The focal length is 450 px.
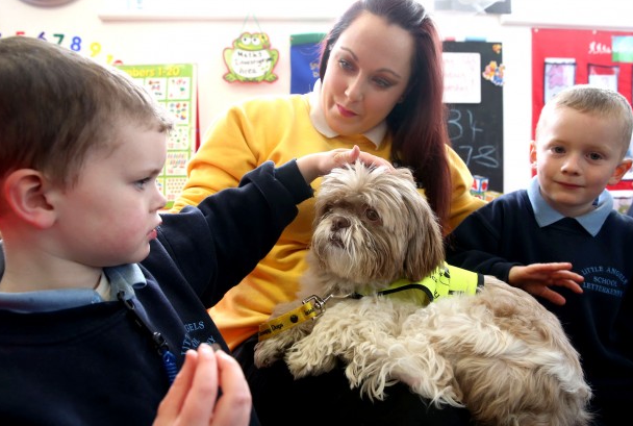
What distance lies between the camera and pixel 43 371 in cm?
68

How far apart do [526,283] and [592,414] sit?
0.44 m

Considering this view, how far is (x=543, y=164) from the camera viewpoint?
5.41 ft

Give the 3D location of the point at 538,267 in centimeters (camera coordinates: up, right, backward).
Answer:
(-18, 73, -146)

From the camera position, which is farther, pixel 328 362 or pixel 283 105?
pixel 283 105

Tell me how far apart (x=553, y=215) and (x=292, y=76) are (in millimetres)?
1631

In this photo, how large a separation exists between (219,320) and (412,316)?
65 cm

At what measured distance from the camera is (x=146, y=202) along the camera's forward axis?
0.81 meters

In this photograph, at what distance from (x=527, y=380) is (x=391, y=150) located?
0.95m

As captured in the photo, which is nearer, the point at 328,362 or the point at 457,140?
the point at 328,362

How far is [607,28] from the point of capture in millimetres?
2739

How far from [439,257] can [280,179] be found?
53 cm

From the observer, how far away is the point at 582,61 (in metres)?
2.74

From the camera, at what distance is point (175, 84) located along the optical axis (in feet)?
8.59

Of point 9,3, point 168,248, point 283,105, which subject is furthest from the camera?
point 9,3

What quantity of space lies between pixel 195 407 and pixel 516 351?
875mm

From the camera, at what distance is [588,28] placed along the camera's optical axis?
8.93 ft

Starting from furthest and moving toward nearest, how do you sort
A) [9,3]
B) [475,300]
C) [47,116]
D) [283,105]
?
1. [9,3]
2. [283,105]
3. [475,300]
4. [47,116]

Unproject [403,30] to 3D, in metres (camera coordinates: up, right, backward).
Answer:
(0.63, 0.30, -1.54)

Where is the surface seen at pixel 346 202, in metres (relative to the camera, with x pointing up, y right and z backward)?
(0.03, 0.09, -1.35)

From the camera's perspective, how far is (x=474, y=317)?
4.07 feet

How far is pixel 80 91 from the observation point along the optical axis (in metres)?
0.73
